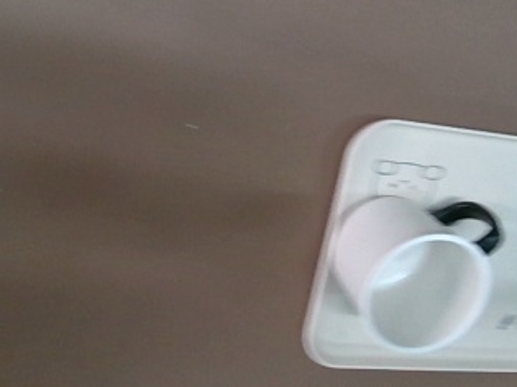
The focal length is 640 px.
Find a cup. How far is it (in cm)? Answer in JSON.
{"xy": [414, 277], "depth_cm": 52.9}
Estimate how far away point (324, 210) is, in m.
0.50
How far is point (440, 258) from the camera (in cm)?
50.4
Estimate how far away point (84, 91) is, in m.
0.44
